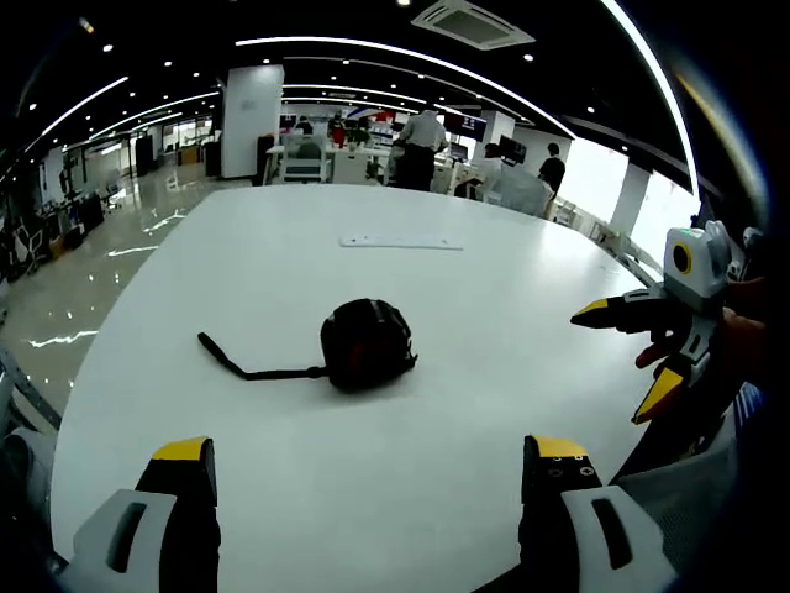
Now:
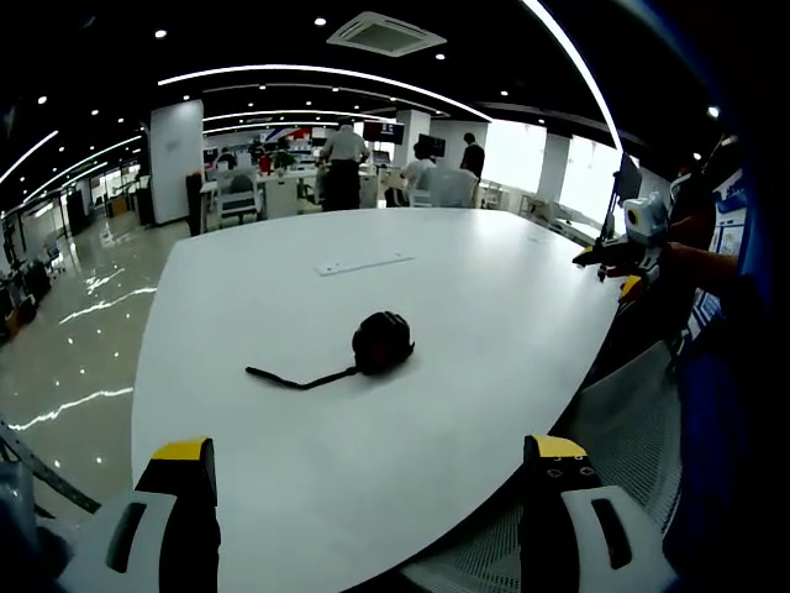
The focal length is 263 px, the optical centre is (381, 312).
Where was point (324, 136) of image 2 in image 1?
[406, 122]
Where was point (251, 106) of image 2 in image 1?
[334, 80]
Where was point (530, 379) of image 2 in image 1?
hidden
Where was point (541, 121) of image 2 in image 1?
[624, 149]
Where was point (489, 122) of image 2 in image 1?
[572, 139]
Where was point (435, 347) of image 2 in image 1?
[447, 369]
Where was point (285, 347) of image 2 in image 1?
[254, 319]
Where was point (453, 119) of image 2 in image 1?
[537, 129]
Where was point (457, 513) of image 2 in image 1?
out of view
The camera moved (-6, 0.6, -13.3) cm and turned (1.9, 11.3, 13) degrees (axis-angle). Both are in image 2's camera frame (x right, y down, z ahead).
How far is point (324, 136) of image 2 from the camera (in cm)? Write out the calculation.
In image 1: (406, 122)
Lens distortion: too large to triangulate
Estimated depth: about 552.8 cm
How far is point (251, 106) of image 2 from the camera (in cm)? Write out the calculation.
In image 1: (334, 80)
Lens distortion: too large to triangulate
Estimated depth: about 443.4 cm
